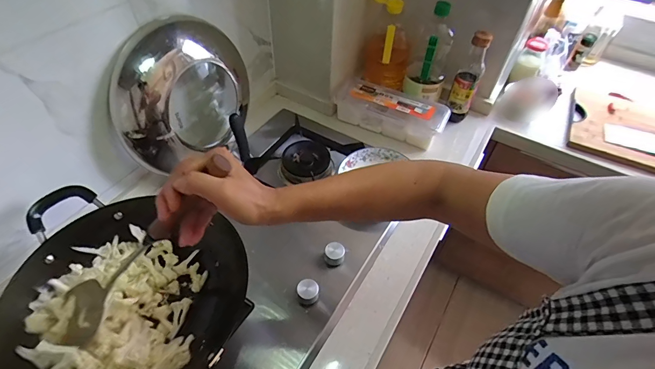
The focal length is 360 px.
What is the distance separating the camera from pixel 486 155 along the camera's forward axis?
945 mm

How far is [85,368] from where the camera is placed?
44.5cm

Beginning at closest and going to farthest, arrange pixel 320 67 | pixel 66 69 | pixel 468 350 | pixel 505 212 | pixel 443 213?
pixel 505 212
pixel 443 213
pixel 66 69
pixel 320 67
pixel 468 350

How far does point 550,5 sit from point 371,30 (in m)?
0.463

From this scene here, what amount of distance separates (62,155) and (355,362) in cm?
64.2

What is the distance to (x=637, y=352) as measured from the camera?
8.31 inches

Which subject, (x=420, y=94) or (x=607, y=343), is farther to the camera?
(x=420, y=94)

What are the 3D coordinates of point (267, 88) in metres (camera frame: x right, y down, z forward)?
(-0.168, -0.269, 1.012)

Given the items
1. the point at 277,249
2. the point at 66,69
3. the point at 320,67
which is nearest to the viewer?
the point at 66,69

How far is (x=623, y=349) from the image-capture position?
0.217 meters

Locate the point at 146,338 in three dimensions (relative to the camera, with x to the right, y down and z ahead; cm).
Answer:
(-25.2, 21.4, 50.3)

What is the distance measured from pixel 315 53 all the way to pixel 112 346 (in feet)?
3.965

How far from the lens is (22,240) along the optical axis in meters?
0.591

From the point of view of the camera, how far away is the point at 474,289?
4.833 ft

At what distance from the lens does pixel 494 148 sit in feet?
3.092

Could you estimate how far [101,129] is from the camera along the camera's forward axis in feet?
2.070

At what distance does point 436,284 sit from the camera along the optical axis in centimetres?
149.7

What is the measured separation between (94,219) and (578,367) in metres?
0.641

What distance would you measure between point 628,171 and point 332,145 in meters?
0.728

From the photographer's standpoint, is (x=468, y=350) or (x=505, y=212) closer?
(x=505, y=212)

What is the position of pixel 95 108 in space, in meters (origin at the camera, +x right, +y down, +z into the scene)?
(-0.393, -0.128, 0.611)

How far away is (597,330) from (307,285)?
17.14 inches
